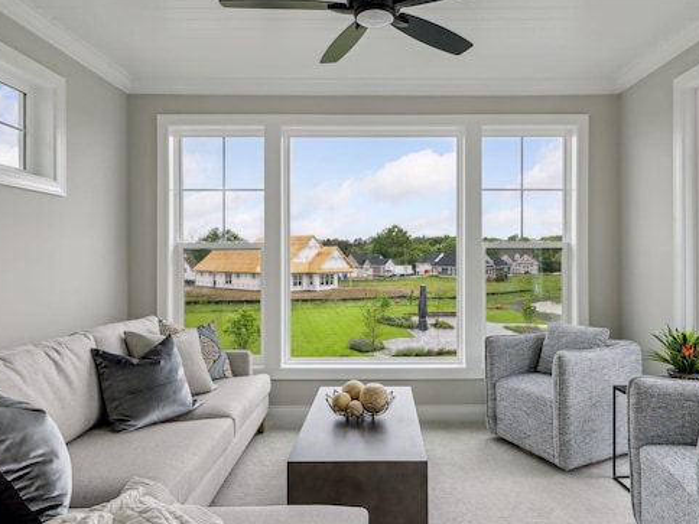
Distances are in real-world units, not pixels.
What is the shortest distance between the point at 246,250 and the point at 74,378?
181cm

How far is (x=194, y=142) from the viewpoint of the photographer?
4114 mm

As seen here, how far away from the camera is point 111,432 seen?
2484mm

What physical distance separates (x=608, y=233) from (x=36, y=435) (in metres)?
3.78

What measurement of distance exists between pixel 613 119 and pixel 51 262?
3.99 meters

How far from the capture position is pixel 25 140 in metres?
3.08

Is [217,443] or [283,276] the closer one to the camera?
[217,443]

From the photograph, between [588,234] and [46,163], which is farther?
[588,234]

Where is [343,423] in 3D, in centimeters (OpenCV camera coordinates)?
(-3, 83, 264)

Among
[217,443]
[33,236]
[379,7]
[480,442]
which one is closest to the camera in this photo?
[379,7]

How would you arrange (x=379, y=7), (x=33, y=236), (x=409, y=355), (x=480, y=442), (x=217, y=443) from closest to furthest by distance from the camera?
(x=379, y=7) → (x=217, y=443) → (x=33, y=236) → (x=480, y=442) → (x=409, y=355)

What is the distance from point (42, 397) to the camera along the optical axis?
2.21 meters

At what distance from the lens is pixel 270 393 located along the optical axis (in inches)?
157

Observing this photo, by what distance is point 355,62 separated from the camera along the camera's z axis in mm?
3494

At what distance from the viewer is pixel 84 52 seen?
334 centimetres

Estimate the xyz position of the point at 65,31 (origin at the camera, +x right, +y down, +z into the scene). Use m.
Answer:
(-1.68, -1.37, 3.10)

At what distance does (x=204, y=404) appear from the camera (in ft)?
9.36

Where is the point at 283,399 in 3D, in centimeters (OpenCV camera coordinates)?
(-50, 105, 398)

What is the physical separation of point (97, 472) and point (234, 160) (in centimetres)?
263

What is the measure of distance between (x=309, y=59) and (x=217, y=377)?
222cm

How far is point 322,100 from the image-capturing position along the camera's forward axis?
393 centimetres

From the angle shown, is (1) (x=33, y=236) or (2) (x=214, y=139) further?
(2) (x=214, y=139)

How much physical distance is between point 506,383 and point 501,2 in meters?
2.30
